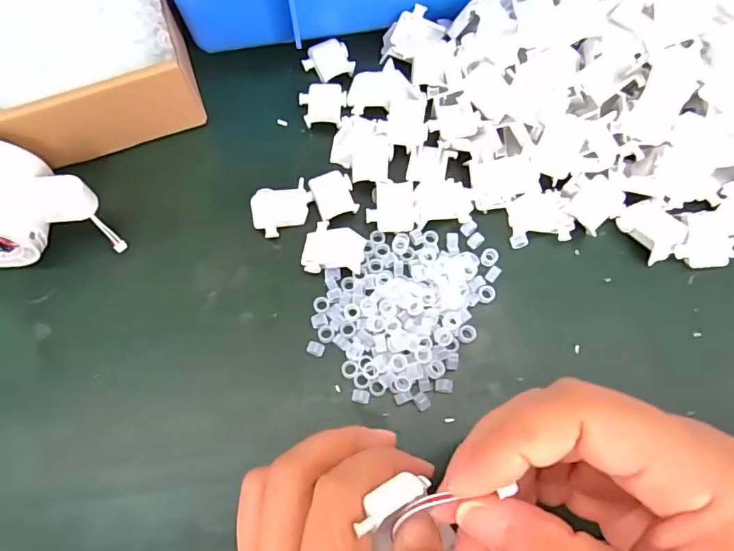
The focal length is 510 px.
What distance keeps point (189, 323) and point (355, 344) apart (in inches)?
3.62

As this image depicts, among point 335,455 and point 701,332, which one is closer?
point 335,455

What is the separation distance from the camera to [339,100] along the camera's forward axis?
1.036 ft

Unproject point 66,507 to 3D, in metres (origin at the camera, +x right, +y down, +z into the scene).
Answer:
(-0.149, 0.115, 0.243)

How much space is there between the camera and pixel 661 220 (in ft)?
0.928

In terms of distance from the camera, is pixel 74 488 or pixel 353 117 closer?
pixel 74 488

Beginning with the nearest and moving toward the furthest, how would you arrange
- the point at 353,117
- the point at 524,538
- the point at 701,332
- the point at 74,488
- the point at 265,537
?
the point at 524,538 → the point at 265,537 → the point at 74,488 → the point at 701,332 → the point at 353,117

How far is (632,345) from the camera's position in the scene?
0.274 meters

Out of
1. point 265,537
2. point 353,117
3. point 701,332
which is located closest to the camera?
point 265,537

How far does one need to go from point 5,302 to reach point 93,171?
9.2 centimetres

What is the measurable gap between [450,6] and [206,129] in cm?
17.0

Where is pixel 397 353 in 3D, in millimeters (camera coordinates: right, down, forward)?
(15, 39, 257)

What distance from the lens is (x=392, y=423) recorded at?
25.5 centimetres

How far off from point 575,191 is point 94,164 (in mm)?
287

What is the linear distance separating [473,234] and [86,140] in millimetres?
230

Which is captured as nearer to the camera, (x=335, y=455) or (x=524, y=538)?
(x=524, y=538)

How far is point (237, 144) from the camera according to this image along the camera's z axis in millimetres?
314

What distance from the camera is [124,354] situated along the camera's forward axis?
0.880ft

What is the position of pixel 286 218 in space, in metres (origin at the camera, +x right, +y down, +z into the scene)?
(-0.046, -0.033, 0.289)

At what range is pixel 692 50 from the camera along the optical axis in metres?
0.272

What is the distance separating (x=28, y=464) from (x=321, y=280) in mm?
176

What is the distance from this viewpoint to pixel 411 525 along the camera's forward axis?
17.5 cm

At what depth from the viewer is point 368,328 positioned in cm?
26.5
